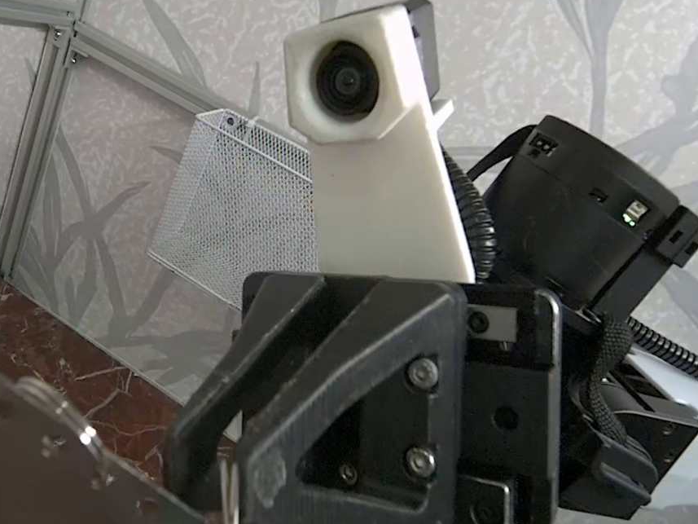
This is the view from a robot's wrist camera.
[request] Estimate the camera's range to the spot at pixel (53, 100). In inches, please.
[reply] Its depth is about 27.6 inches.
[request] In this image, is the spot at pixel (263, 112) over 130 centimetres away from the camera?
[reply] nope
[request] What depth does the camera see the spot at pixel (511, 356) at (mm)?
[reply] 169 millimetres.
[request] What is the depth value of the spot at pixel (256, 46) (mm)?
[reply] Approximately 670 millimetres.
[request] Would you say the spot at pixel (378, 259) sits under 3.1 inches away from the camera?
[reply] nope
